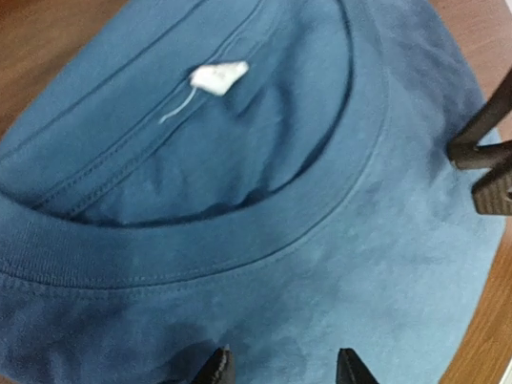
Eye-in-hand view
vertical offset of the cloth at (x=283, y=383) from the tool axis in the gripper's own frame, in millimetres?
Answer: 22 mm down.
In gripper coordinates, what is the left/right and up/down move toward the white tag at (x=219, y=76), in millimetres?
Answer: 23 mm to the left, 81 mm up.
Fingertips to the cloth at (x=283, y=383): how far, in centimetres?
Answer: 2.3 cm.
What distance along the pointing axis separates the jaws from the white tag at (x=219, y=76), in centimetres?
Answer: 5.1 cm.
